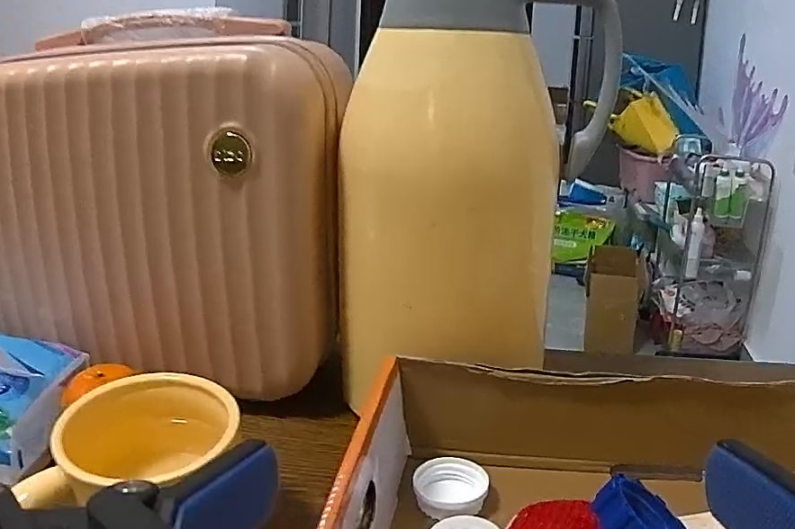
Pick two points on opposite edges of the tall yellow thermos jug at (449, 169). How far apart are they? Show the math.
Physical span ≈ 13.2 cm
Edges: (339, 155), (556, 184)
Span in pixels = √((556 - 339)² + (184 - 155)²) = 219 px
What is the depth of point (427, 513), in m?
0.349
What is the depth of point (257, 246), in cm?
38.0
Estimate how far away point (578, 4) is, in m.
0.380
